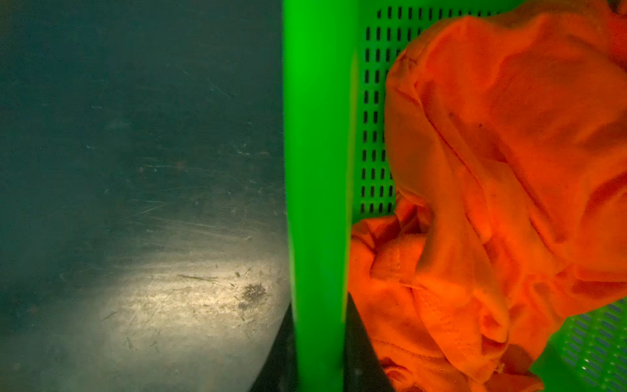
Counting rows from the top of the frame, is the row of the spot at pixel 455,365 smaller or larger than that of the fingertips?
larger

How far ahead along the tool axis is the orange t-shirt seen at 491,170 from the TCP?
4.8 centimeters

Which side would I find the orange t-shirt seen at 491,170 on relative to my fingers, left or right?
right

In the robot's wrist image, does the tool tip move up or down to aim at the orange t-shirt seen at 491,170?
up

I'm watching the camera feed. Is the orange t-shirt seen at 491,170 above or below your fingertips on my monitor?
above

